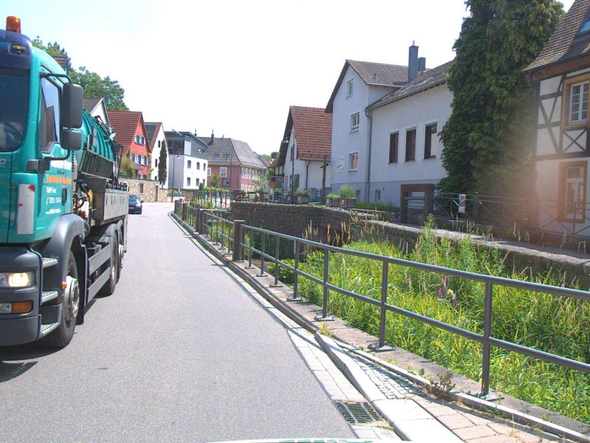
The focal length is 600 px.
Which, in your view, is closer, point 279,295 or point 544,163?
point 279,295

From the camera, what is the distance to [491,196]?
2366 centimetres

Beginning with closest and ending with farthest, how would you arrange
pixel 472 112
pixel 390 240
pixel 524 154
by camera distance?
1. pixel 390 240
2. pixel 524 154
3. pixel 472 112

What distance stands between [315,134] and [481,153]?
108 ft

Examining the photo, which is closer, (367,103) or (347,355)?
(347,355)

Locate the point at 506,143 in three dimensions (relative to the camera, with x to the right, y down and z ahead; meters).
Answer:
(8.50, -2.98, 23.92)

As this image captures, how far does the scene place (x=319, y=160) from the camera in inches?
2123

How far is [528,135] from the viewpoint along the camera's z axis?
23.7 meters

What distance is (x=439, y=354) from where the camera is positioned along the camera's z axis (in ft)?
23.6

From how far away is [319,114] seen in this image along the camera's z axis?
192 ft

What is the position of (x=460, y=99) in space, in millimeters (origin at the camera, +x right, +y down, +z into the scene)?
(7182, -5060, 25852)

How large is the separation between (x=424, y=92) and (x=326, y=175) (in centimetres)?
2317

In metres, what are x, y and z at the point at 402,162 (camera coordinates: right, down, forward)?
(6.32, -3.27, 34.92)

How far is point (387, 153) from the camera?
37.3 m

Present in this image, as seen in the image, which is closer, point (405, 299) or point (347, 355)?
point (347, 355)

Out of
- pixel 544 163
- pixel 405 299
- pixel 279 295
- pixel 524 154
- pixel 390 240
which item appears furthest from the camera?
pixel 524 154

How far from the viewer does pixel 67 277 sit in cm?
569

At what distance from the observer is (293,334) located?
7.42 meters

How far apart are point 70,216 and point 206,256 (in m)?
12.7

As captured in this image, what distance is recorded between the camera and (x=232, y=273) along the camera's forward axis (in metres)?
14.6

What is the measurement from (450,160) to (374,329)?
62.7 feet

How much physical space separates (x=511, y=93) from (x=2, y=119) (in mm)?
21181

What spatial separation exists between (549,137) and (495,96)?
4.45m
